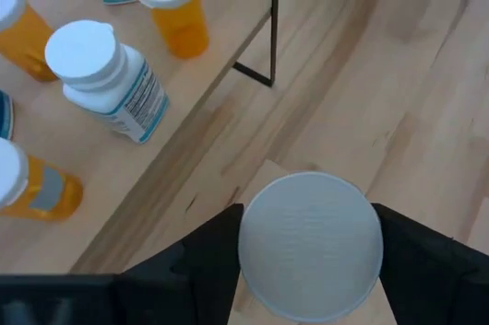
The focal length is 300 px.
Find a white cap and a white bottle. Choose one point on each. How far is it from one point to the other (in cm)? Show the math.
White cap: pixel (5, 159), depth ≈ 16.4 cm
White bottle: pixel (112, 86), depth ≈ 18.0 cm
Gap across the image ≈ 6.8 cm
Depth gap = 18.0 - 16.4 = 1.6 cm
Total distance = sqrt(gap across the image^2 + depth gap^2) = sqrt(6.8^2 + 1.6^2) = 7.0 cm
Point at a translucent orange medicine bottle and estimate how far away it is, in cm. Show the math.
Position in the image: (185, 41)
Edge pixels: (160, 30), (205, 18)
Size in pixels = sqrt((205 - 160)^2 + (30 - 18)^2) = 47 px
Physical size ≈ 3.7 cm
Depth = focal length * physical size / size in pixels = 300 * 3.7 / 47 = 23.6 cm
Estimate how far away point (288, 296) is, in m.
0.091
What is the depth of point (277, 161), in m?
0.393
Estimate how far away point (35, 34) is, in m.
0.216
